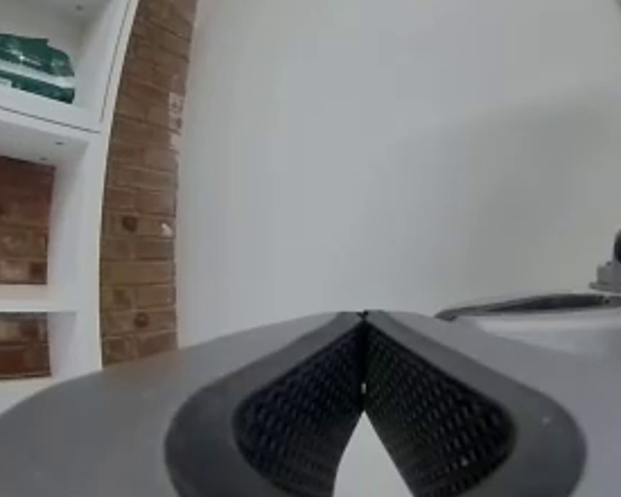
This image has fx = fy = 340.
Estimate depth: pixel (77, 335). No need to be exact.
49 cm

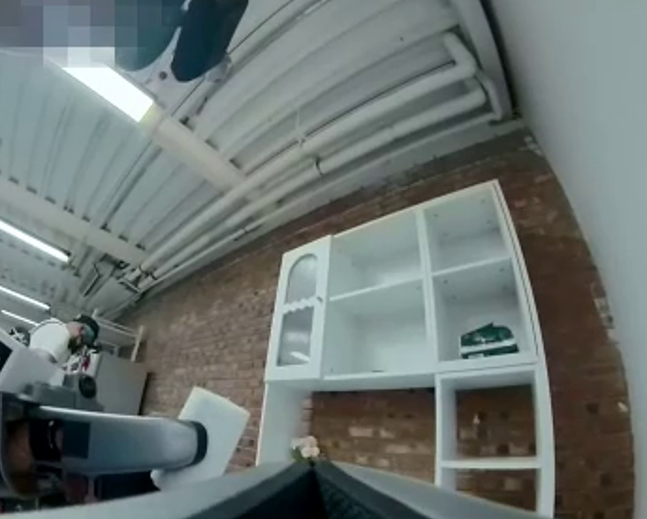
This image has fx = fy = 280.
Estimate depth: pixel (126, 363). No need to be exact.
232 cm

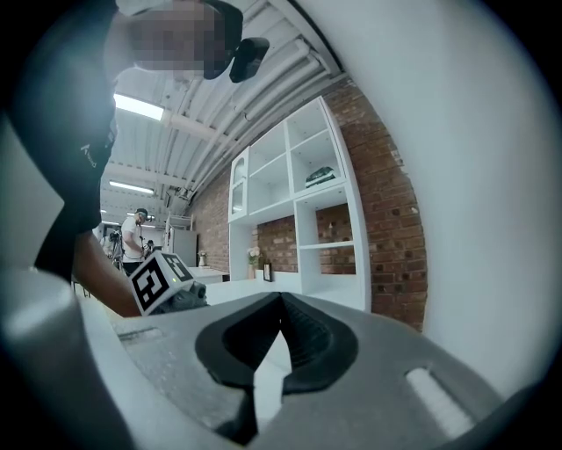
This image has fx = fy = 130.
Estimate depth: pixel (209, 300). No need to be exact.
59 cm

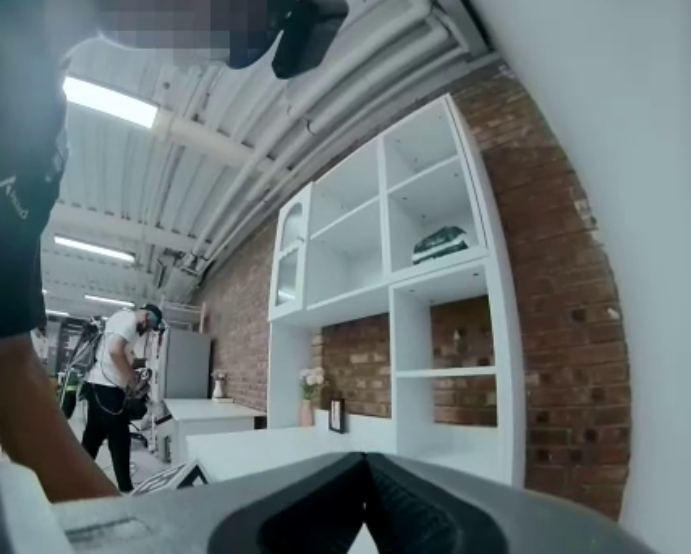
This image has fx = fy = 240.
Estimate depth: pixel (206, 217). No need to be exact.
303 cm

